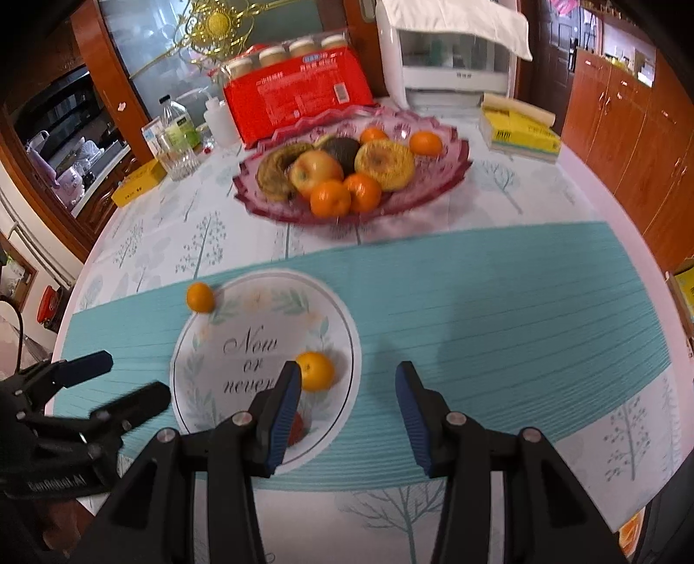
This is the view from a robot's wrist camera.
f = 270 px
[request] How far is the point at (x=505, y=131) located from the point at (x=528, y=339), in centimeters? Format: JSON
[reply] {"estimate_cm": 33.3}
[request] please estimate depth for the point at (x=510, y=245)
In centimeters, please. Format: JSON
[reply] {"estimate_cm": 24.6}
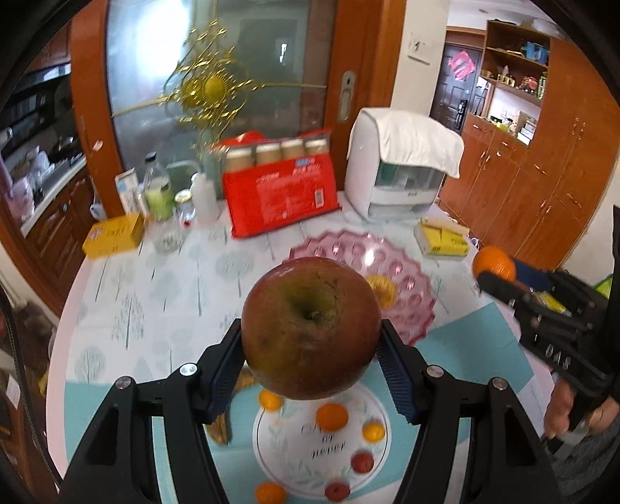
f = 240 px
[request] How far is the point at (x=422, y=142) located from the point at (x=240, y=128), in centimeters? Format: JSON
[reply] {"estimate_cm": 46.2}
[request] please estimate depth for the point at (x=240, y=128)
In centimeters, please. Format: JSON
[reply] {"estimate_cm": 54.7}
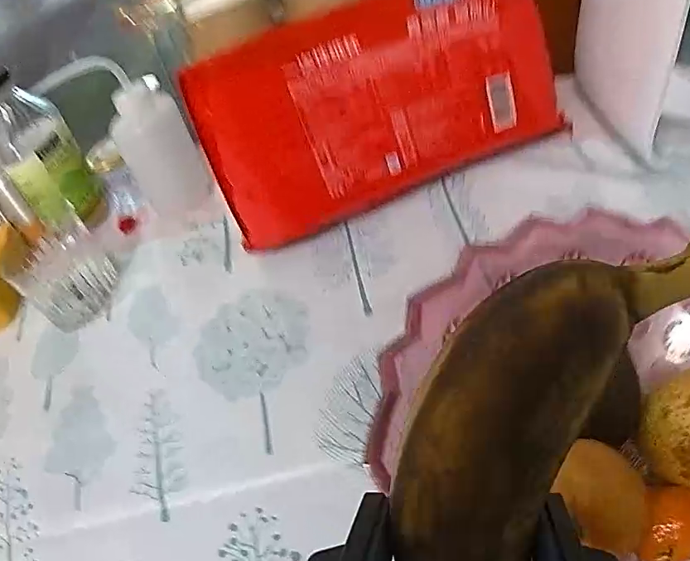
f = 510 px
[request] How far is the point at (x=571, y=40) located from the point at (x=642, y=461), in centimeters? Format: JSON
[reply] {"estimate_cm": 42.9}
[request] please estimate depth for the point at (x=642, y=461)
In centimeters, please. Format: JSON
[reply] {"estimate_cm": 22.3}
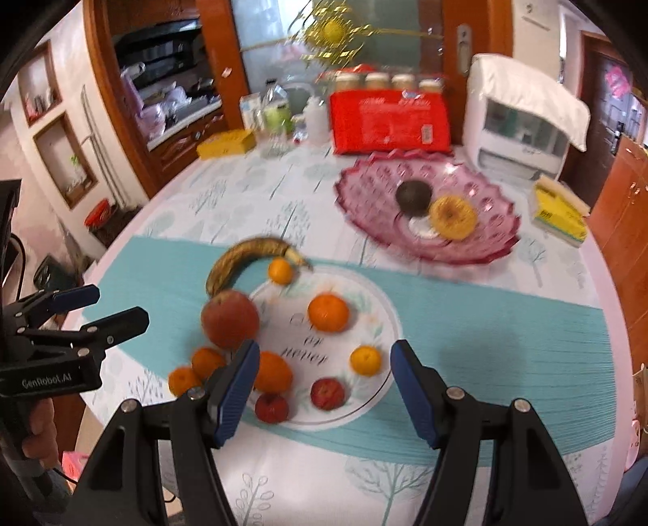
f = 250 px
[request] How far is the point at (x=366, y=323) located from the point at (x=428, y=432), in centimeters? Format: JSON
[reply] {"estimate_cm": 21.4}
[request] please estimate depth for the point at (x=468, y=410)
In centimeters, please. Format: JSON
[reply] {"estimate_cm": 6.3}
